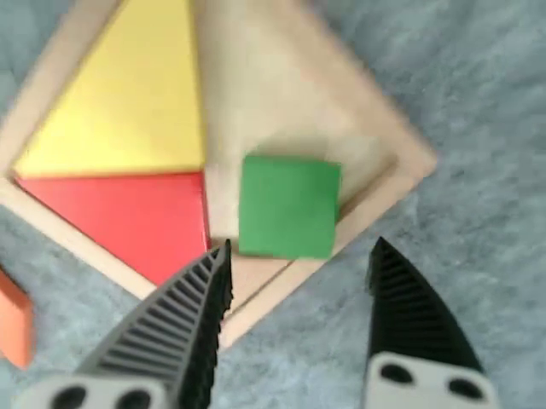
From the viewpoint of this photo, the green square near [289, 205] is 14.0 cm away.
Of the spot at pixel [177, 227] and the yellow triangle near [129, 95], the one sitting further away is the spot at pixel [177, 227].
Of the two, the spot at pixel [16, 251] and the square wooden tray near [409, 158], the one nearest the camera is the square wooden tray near [409, 158].
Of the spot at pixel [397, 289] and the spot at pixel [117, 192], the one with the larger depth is the spot at pixel [117, 192].
